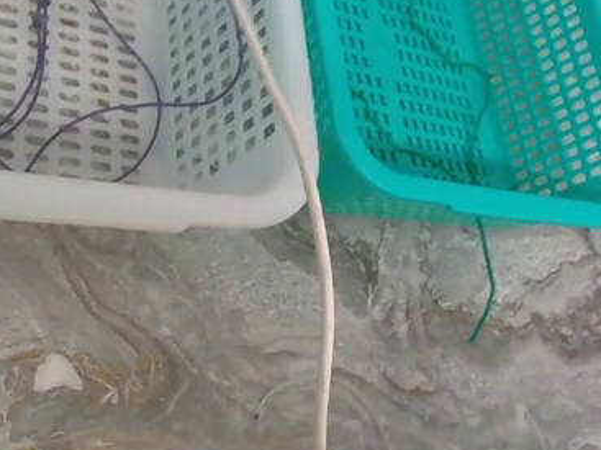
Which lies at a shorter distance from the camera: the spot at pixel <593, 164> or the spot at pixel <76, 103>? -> spot at pixel <76, 103>
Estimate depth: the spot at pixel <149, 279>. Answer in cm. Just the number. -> 33.5
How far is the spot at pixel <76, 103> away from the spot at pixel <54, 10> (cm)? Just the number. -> 5.8
